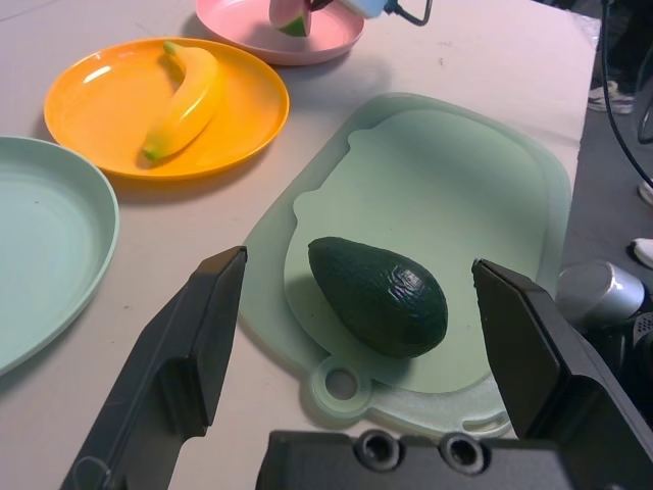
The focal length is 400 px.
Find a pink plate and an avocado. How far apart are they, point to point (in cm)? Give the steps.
Pink plate: pixel (239, 20), depth ~ 47.9 cm
Avocado: pixel (384, 296), depth ~ 21.6 cm
Offset in the image plane ~ 32.6 cm
Depth offset = 47.9 - 21.6 = 26.3 cm
Distance = sqrt(offset in the image plane**2 + depth offset**2) = sqrt(32.6**2 + 26.3**2) = 41.9 cm
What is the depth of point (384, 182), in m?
0.346
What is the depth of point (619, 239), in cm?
140.3
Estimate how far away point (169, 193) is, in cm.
31.9
